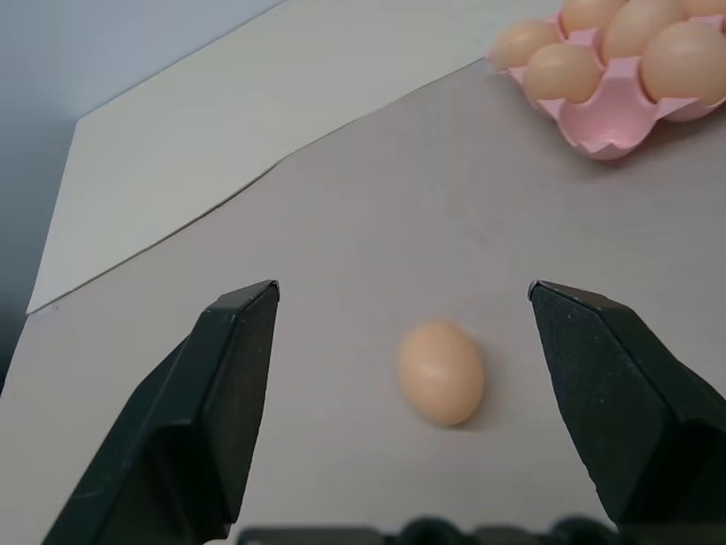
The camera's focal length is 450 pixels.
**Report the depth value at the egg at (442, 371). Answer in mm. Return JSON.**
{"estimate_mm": 186}

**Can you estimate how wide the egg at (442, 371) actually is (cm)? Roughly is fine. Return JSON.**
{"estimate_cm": 4}

